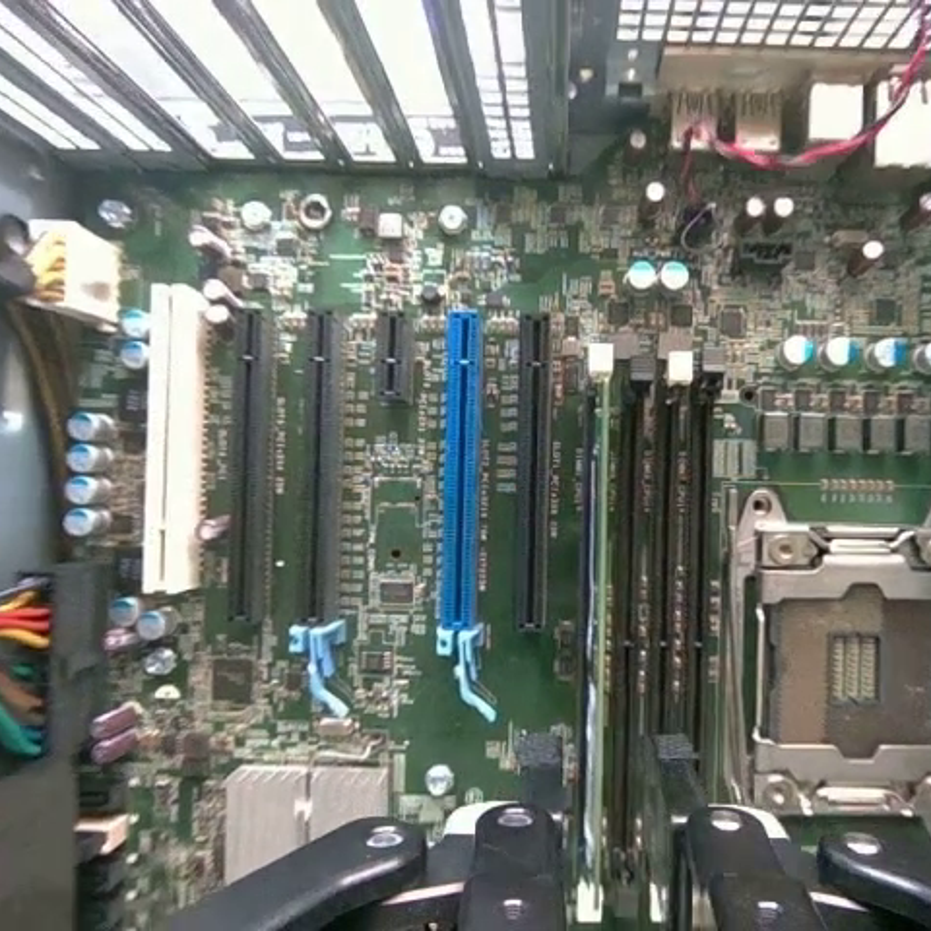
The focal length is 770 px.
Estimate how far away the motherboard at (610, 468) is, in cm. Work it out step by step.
Physical size: about 21.2 cm
Edge pixels: (605, 158), (618, 885)
Apparent size = sqrt((618 - 605)^2 + (885 - 158)^2) = 727 px
Distance from the camera = focal length * physical size / apparent size = 770 * 21.2 / 727 = 22.5 cm
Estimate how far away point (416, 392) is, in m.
0.226
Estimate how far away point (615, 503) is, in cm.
22.5
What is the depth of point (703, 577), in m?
0.224
